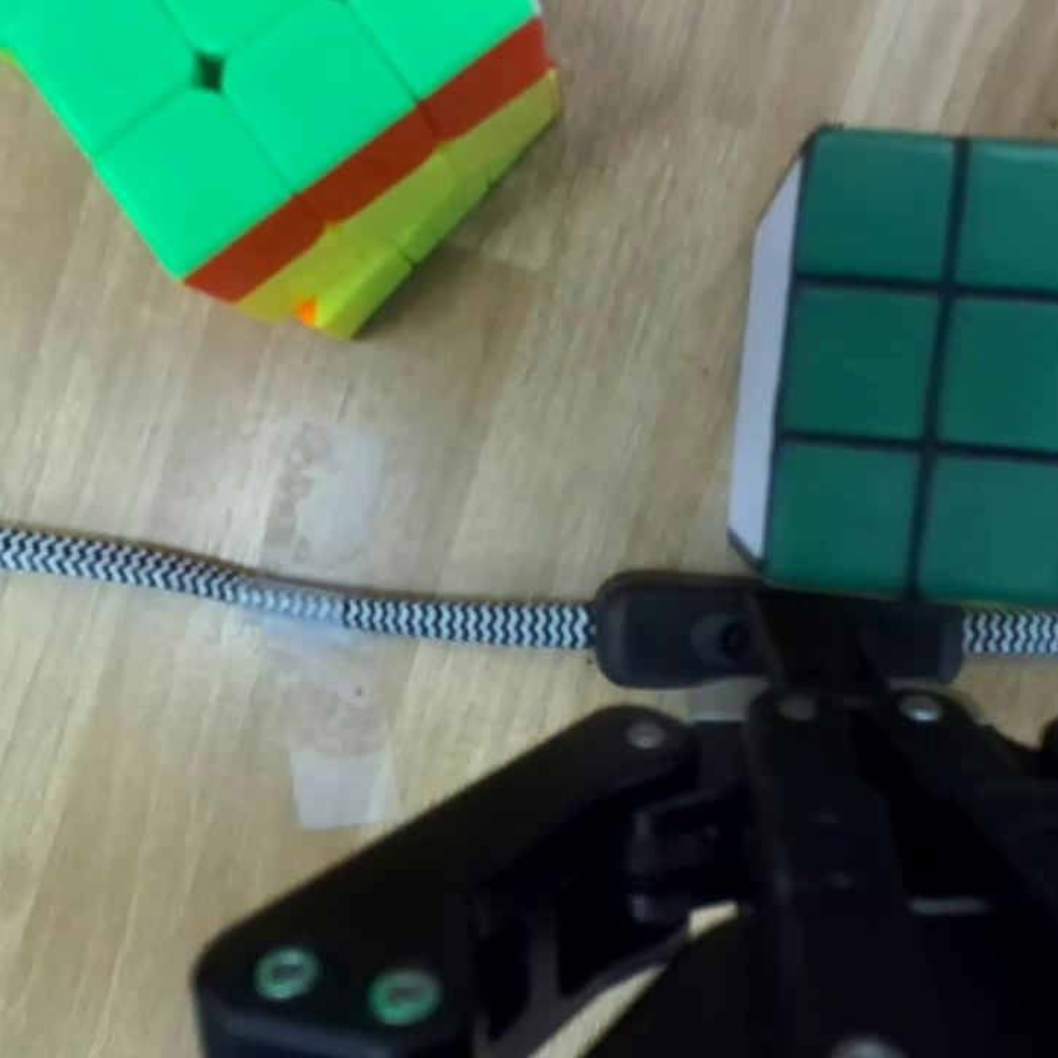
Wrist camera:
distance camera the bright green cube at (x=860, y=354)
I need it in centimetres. Roughly 12.5 centimetres.
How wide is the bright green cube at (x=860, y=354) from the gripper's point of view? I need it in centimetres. 1.7 centimetres or so.
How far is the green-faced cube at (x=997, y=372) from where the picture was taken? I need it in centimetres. The depth is 12.5 centimetres.
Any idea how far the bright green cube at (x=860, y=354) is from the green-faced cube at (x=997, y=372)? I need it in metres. About 0.016 metres, straight-line.
